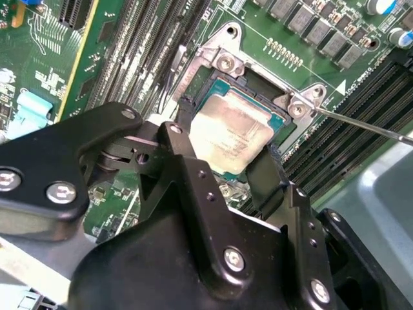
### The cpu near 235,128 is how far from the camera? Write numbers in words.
One hundred forty-two millimetres.

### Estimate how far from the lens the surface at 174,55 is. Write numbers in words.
One hundred twenty-nine millimetres.

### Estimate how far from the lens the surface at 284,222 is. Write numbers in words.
Ninety-eight millimetres.

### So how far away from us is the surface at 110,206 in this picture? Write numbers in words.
One hundred ninety-three millimetres.

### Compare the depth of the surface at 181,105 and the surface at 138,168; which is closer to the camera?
The surface at 138,168.

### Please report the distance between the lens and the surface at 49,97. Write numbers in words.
One hundred forty-five millimetres.

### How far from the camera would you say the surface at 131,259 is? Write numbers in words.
Fifty-six millimetres.

